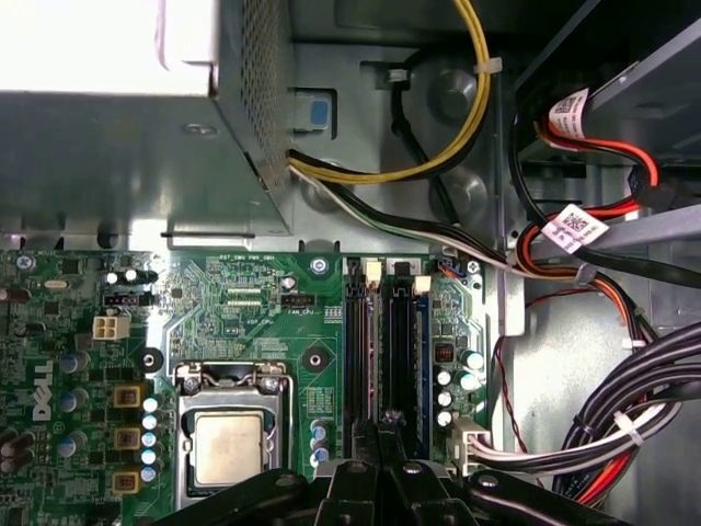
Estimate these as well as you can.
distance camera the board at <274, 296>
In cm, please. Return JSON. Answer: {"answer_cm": 20.1}
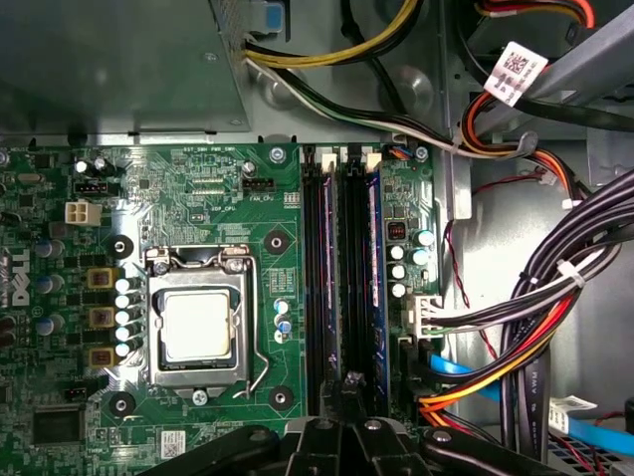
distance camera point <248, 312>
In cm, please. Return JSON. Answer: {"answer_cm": 18.8}
